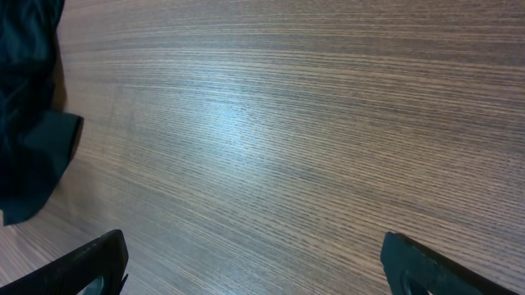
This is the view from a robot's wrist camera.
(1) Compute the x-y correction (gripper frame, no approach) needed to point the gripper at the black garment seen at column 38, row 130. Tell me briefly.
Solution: Go 11in left and 2in down.
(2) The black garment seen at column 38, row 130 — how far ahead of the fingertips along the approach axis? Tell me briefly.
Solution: The black garment seen at column 38, row 130 is 9in ahead.
